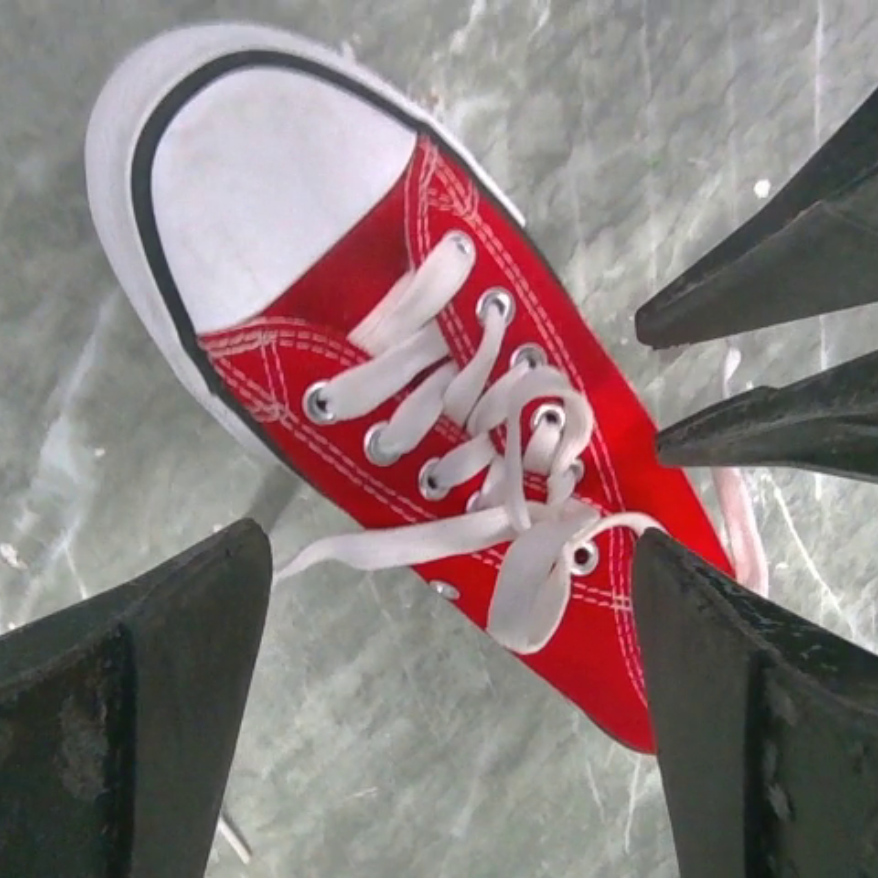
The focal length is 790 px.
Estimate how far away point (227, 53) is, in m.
0.152
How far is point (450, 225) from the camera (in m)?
0.181
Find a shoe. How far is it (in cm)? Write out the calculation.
Pixel: (355, 306)
Endpoints: (290, 468), (563, 291)
Span in the image = sqrt((563 - 290)**2 + (468 - 291)**2) = 325 px
True span ~ 8.0 cm
Distance = focal length * true span / span in the image = 790 * 8.0 / 325 = 19.4 cm
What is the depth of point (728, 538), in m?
0.287
